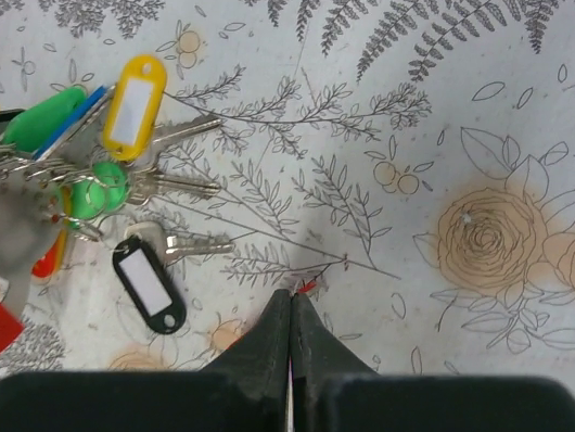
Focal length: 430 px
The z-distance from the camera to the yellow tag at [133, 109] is 0.192 metres.
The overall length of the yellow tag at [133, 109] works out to 0.049 metres.
